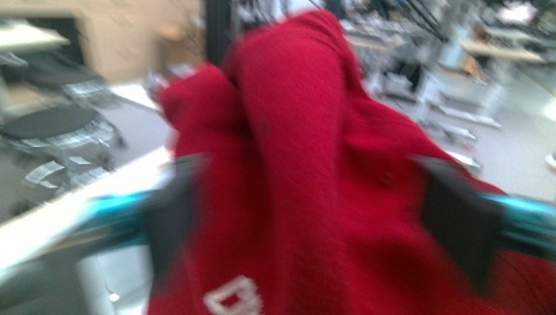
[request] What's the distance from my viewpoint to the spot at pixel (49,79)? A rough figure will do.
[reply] 1.3 meters.
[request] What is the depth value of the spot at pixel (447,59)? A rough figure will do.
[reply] 2.5 meters.
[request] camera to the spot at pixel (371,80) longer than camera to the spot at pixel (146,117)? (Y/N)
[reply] Y.
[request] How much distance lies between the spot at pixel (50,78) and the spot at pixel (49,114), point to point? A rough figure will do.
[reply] 0.4 meters.
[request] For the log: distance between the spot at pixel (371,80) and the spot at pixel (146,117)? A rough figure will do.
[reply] 1.9 meters.
